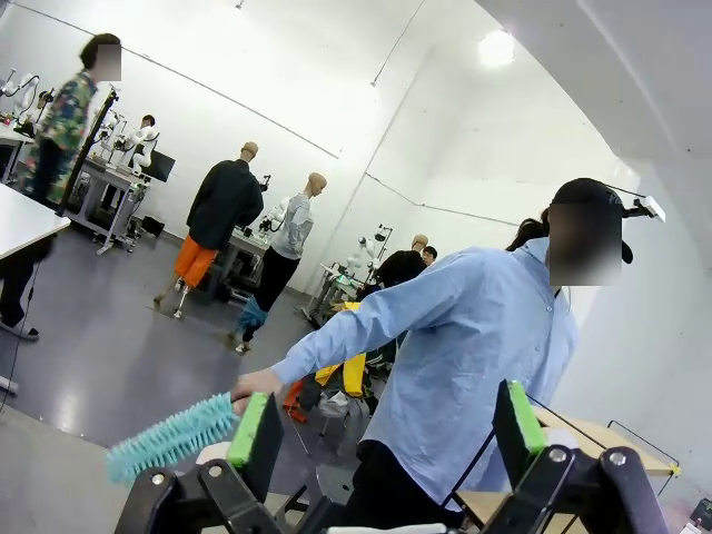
**How far does the spot at pixel (x=460, y=346) lie from the point of view of this shot, in meters? Return JSON.**
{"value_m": 0.80}

**I'm wondering how far the spot at pixel (x=267, y=42) is from the spot at pixel (x=460, y=346). (in meters) Return JSON.**
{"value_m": 6.10}

**Please estimate how far the spot at pixel (x=576, y=399) lies from the spot at pixel (x=165, y=132). (in meters) Return JSON.**
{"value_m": 6.13}

**How far apart are the spot at pixel (x=174, y=38) and the spot at pixel (x=128, y=108) in real space, point to point, in meters? Return JSON.**
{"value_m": 1.29}

**How far away does the spot at pixel (x=174, y=38) sit from the point where this was shot, in meters? Return JSON.**
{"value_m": 4.85}

**Is the spot at pixel (x=128, y=108) or the spot at pixel (x=576, y=399) the nearer one? Return JSON.**
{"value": "spot at pixel (x=576, y=399)"}

**How far is the spot at pixel (x=267, y=42) from me, looking through this camera, in meters? Return JSON.**
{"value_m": 5.23}

